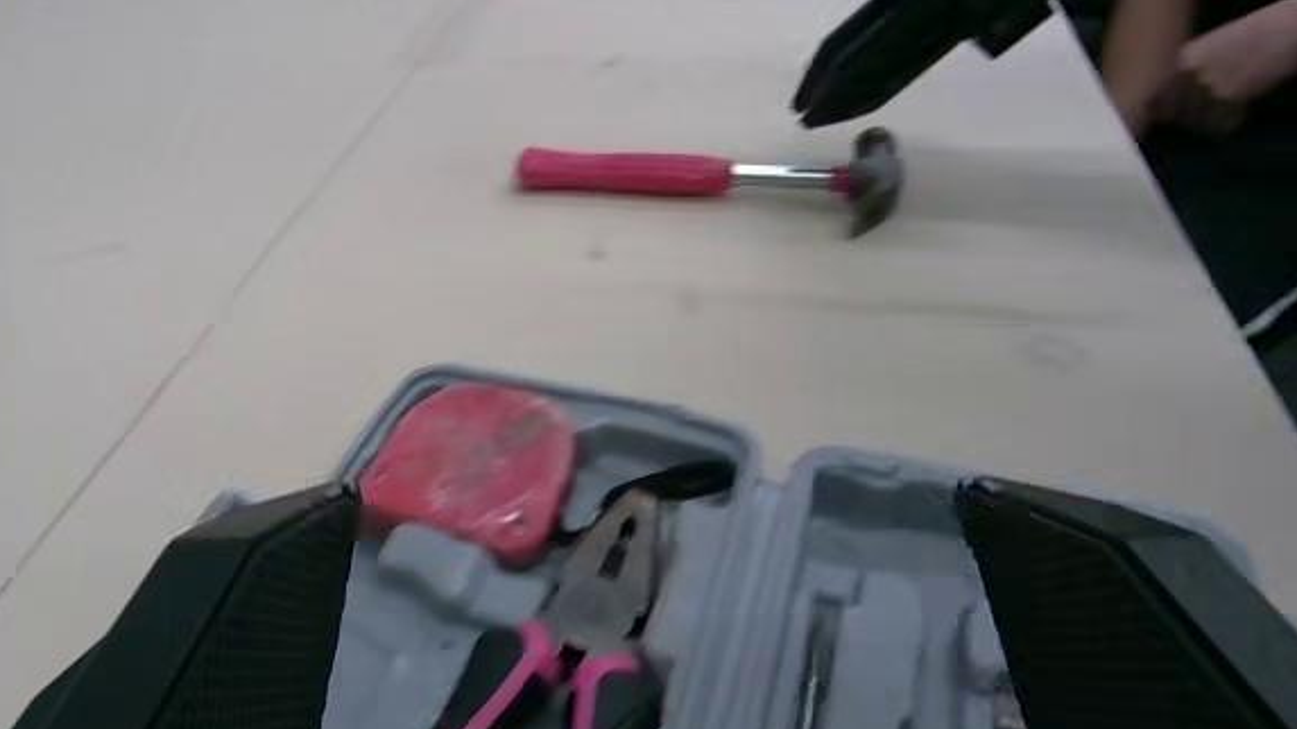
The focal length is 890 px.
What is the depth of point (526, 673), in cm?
21.8
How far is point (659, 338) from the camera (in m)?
0.347
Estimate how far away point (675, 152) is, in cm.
45.2
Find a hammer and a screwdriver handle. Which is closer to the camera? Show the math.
Hammer: pixel (870, 182), depth ≈ 38.4 cm
Screwdriver handle: pixel (546, 170), depth ≈ 43.4 cm
Compare the depths: 38.4 < 43.4
Closer: hammer
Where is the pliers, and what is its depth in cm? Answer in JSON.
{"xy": [578, 646], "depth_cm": 22.7}
